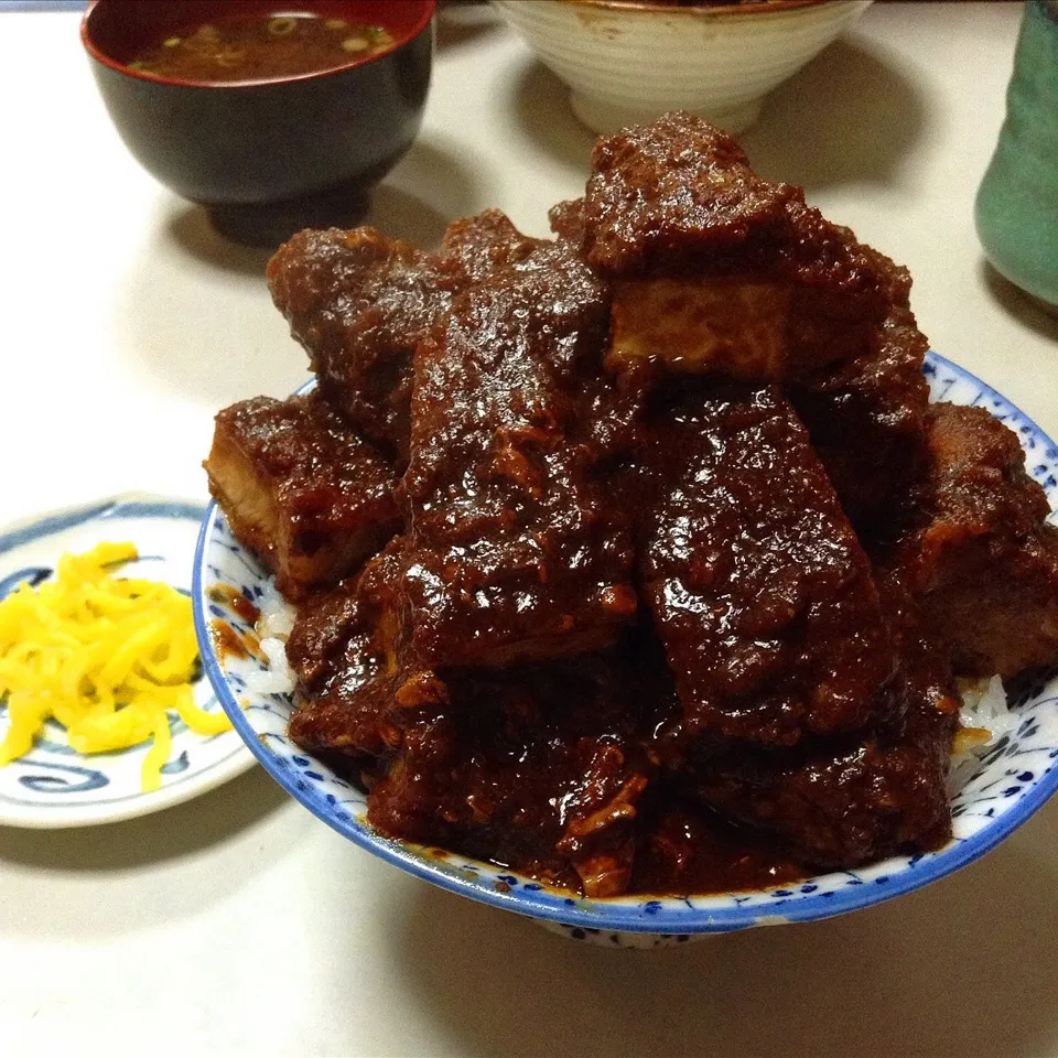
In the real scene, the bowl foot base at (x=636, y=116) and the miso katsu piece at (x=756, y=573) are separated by 297 millimetres, point to point.
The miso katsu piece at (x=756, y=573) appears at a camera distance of 267 millimetres.
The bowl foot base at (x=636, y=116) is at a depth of 527 millimetres.
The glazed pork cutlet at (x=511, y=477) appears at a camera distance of 269 millimetres.
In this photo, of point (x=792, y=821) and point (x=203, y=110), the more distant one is point (x=203, y=110).
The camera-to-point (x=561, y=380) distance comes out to 278 millimetres.
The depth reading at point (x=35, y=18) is 679 millimetres.
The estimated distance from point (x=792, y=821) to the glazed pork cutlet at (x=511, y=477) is 74 millimetres.
